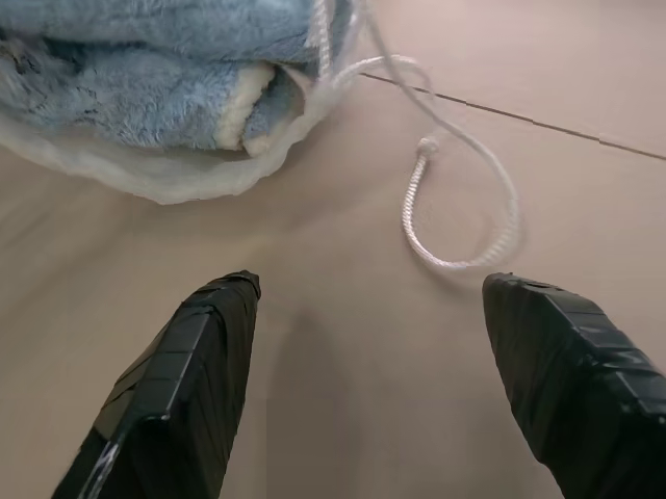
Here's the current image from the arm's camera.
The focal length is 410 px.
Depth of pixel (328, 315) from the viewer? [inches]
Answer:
4.7 in
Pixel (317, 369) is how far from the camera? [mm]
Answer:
109 mm
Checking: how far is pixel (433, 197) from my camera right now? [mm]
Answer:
144 mm
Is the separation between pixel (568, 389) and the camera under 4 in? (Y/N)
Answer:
Y
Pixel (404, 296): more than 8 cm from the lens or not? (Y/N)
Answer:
Y
